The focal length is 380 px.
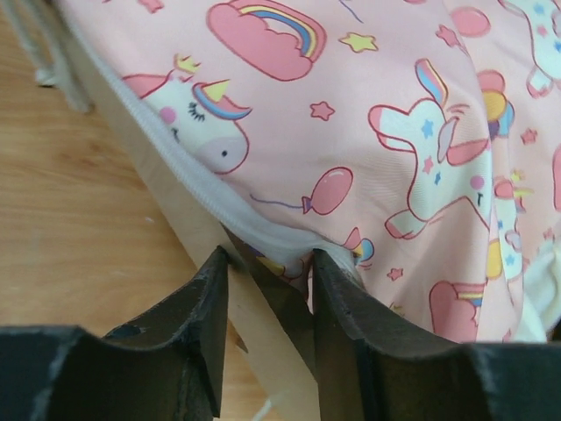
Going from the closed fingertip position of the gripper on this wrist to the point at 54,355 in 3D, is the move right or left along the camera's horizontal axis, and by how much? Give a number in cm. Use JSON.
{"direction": "left", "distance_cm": 1.7}

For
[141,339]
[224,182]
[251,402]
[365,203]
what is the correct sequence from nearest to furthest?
[141,339] → [224,182] → [365,203] → [251,402]

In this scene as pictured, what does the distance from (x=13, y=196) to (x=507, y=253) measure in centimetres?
27.8

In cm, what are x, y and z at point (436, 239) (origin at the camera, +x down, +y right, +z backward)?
(1.2, 6.6, -15.9)

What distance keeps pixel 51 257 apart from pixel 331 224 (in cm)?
18.9

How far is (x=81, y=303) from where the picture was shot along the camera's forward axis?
23.7 centimetres

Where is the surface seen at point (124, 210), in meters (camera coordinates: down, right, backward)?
(0.000, -0.105, -0.252)

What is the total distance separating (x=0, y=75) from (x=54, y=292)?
13.7cm

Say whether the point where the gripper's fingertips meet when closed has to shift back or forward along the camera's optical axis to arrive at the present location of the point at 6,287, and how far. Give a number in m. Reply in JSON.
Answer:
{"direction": "forward", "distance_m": 0.072}

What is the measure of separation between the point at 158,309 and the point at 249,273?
0.05 meters

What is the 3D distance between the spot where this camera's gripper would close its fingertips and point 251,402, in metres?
0.18

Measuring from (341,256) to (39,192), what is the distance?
0.652ft

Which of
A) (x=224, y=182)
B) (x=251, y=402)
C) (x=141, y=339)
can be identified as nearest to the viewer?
(x=141, y=339)

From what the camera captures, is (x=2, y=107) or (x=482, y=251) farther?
(x=2, y=107)

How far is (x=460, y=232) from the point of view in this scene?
15.9 cm

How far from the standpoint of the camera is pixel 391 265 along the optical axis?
5.86 inches

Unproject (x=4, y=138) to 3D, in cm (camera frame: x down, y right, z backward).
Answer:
(-4.4, -16.8, -22.7)

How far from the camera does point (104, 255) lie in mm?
245

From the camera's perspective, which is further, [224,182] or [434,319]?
[434,319]

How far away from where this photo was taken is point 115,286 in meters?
0.25

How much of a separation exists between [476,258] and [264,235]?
94 millimetres

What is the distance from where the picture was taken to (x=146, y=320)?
0.08m

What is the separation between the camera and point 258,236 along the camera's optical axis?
12.3 cm

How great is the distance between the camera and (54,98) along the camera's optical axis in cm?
24.0

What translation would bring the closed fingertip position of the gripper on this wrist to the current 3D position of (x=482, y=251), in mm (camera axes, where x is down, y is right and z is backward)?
(-2, 87, -9)

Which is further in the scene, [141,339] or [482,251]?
[482,251]

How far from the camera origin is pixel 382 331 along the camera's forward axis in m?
0.08
